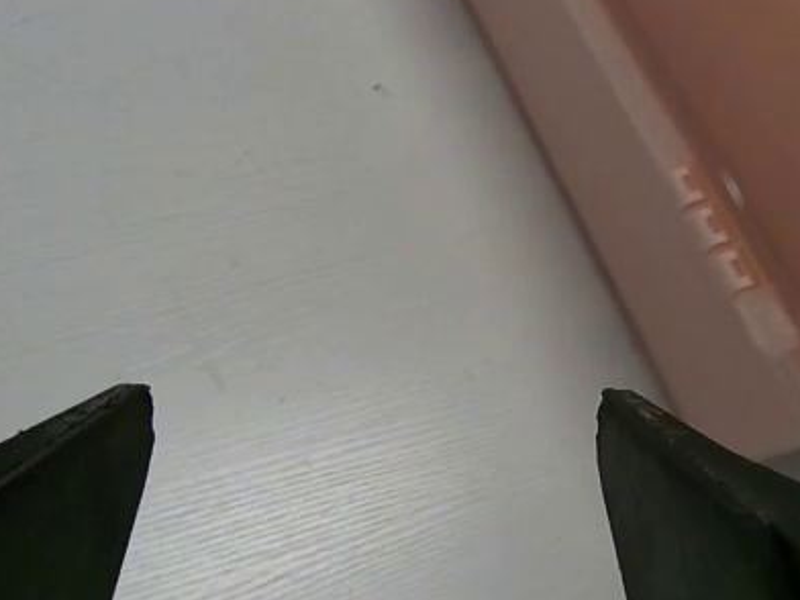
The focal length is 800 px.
Tell me how much farther the gripper must advance to line up with the pink toolbox @ <778, 33>. Approximately 168 millimetres.
Gripper needs to go left or right to reach the pink toolbox @ <778, 33>? Right.
